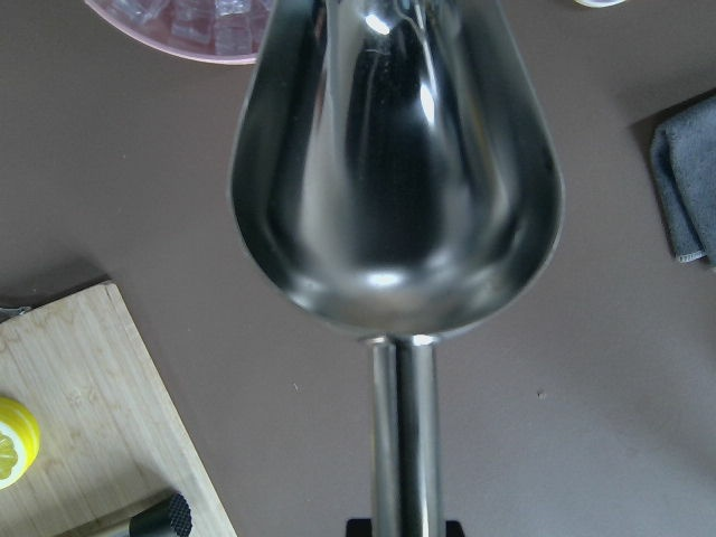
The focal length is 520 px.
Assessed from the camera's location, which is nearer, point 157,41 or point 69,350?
point 157,41

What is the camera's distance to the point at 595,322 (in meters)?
0.41

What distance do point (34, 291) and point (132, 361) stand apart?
92 mm

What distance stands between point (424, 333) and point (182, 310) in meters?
0.31

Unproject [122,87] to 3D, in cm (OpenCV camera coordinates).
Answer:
(-16.8, -12.7, 36.6)

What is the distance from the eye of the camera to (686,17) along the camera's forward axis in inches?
14.86

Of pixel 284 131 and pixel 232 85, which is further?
pixel 232 85

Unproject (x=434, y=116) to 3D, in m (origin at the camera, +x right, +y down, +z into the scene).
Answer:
(0.020, -0.040, 0.139)

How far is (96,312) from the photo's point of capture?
371 mm

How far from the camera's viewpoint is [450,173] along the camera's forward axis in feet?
0.45

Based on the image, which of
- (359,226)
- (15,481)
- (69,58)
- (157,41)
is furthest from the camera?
(15,481)

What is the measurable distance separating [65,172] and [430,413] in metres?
0.36

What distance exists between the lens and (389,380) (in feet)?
0.37

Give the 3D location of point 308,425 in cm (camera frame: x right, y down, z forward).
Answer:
(-4.0, 12.5, 40.8)

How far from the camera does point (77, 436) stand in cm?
38.3

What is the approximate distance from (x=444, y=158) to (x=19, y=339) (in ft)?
1.19

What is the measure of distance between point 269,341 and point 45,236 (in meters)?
0.18

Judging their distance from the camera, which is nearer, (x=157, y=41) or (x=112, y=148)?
(x=157, y=41)

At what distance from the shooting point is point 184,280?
38.7 centimetres

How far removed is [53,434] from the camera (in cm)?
38.2

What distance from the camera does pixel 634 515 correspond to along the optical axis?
0.43 meters

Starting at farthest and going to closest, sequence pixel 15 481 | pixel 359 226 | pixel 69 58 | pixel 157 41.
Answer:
pixel 15 481 > pixel 69 58 > pixel 157 41 > pixel 359 226

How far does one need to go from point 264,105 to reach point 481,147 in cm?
6.4
